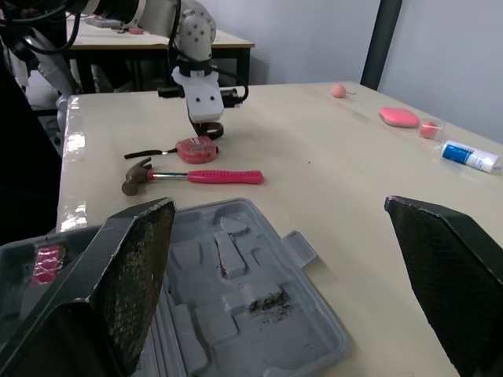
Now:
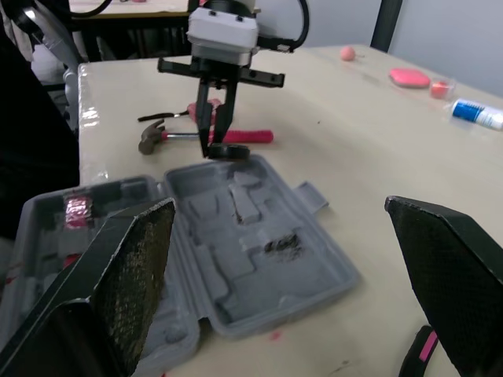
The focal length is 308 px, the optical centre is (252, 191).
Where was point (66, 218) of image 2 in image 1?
[34, 271]
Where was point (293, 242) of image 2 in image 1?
[280, 300]
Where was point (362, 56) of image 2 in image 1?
[353, 93]
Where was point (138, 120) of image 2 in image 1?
[124, 157]
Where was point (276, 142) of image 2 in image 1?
[265, 184]
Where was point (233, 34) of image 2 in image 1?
moved
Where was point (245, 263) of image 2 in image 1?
[228, 325]
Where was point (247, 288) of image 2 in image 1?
[228, 356]
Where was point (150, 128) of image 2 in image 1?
[136, 167]
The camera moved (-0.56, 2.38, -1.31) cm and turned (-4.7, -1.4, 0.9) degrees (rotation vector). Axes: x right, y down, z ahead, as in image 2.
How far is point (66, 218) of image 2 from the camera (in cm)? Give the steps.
Same point in image 1: (34, 271)
Lens distortion: small
Without the rotation = (34, 271) rotated by (4.7, 1.4, -0.9) degrees = (50, 247)
Shift in y = 247 - 218 = 29 px
Pixels from centre = 247 - 191 = 56 px
Depth = (focal length * move down - pixels from centre * move ahead) / shift = (308 * 2.38 - 56 * (-1.31)) / 29 = (733.04 - (-73.36)) / 29 = 806.4 / 29 = 27.8 cm
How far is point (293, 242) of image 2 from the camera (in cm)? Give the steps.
Same point in image 1: (280, 300)
Lens distortion: small
Without the rotation = (280, 300) rotated by (4.7, 1.4, -0.9) degrees = (288, 272)
Shift in y = 272 - 242 = 30 px
Pixels from centre = 272 - 191 = 81 px
Depth = (focal length * move down - pixels from centre * move ahead) / shift = (308 * 2.38 - 81 * (-1.31)) / 30 = (733.04 - (-106.11)) / 30 = 839.15 / 30 = 28.0 cm
